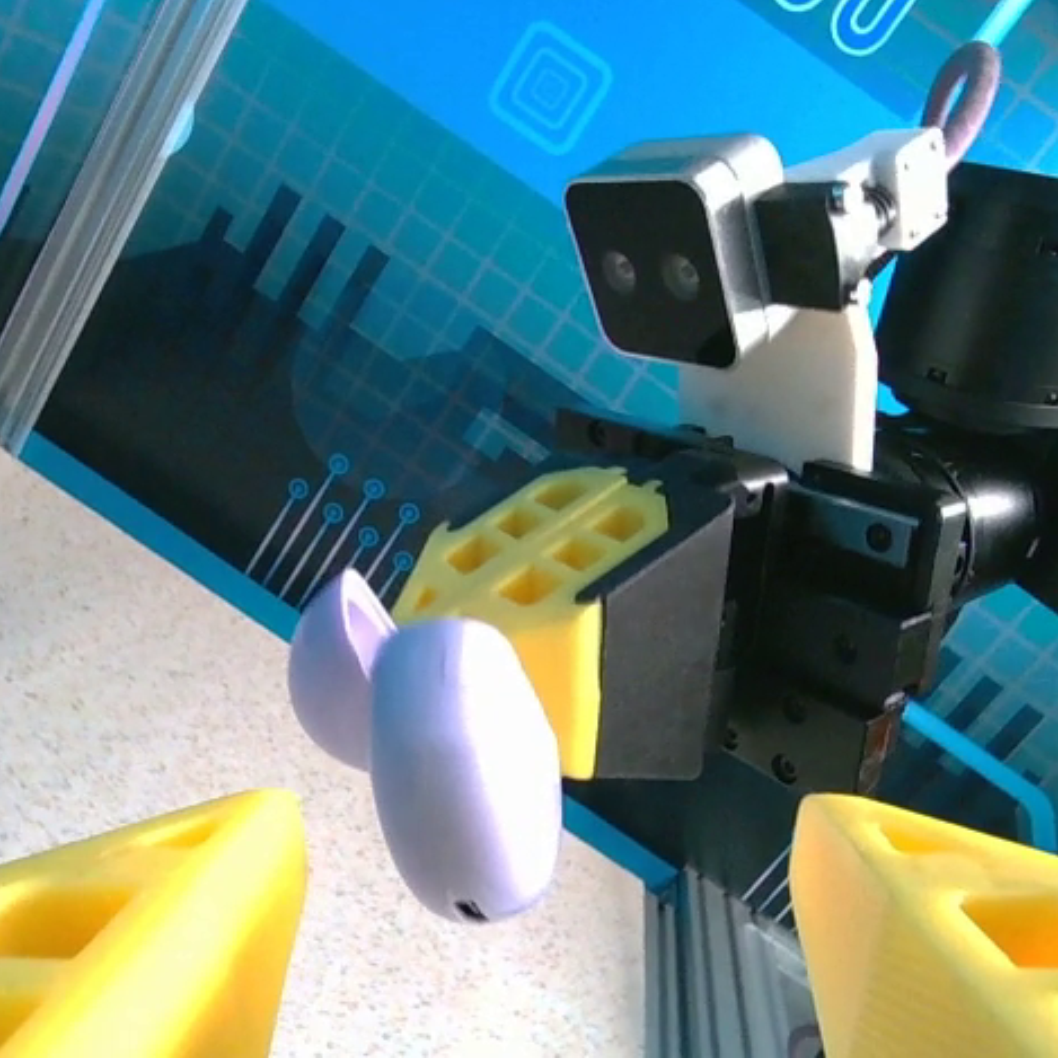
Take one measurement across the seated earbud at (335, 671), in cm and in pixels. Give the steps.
Actual span ≈ 2.8 cm
Endpoints: (321, 748), (354, 571)
Span in pixels = √((354 - 321)² + (748 - 571)²) = 180 px
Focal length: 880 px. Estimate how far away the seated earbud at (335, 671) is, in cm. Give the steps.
Depth = focal length · actual span / span in pixels = 880 · 2.8 / 180 = 13.7 cm
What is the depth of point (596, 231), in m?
0.187
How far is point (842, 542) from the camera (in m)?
0.179
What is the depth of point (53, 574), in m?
0.618
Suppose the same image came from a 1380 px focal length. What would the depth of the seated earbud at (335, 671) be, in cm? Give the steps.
Depth = focal length · actual span / span in pixels = 1380 · 2.8 / 180 = 21.5 cm
